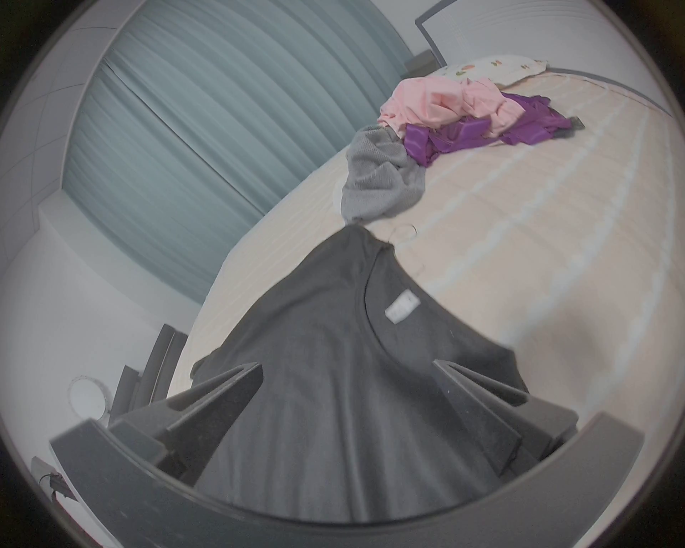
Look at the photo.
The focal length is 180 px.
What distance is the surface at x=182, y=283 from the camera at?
around 186 centimeters

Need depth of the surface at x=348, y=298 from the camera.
around 21 centimeters

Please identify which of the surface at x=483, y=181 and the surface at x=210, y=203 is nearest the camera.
the surface at x=483, y=181

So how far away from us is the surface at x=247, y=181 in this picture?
around 126 centimeters

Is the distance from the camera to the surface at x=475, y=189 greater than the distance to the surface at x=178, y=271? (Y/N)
N

